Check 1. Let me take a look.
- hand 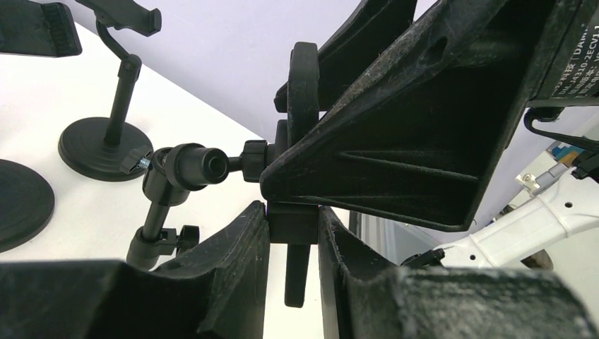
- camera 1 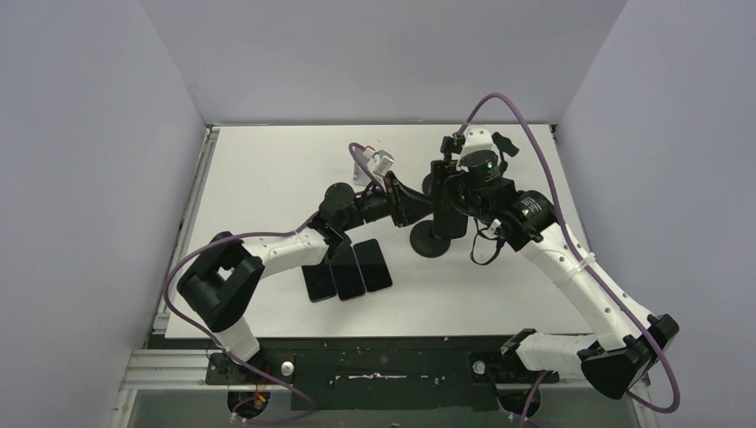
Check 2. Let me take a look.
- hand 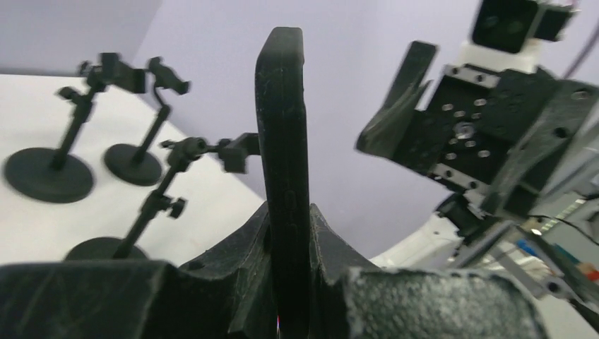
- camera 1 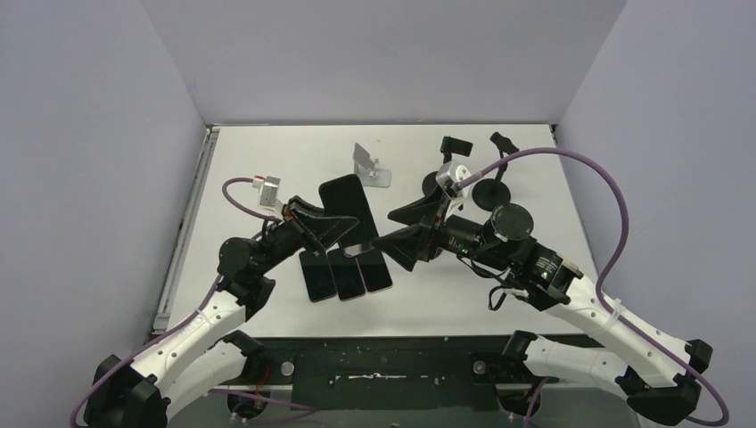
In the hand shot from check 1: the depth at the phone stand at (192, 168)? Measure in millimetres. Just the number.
157
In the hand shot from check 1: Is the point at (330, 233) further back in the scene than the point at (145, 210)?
No
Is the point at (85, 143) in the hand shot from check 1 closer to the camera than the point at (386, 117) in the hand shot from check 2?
No
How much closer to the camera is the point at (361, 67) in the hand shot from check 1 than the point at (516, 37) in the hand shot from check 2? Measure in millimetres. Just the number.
62
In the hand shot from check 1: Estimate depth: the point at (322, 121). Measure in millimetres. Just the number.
111
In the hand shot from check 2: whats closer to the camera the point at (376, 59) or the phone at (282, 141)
phone at (282, 141)
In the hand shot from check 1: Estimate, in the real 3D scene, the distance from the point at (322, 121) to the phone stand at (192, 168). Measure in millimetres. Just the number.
80
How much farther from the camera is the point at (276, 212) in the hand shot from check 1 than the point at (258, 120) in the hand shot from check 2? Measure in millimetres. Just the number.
62
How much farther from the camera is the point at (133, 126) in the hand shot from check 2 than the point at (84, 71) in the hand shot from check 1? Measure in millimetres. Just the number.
218
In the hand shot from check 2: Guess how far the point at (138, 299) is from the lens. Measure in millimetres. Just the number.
32
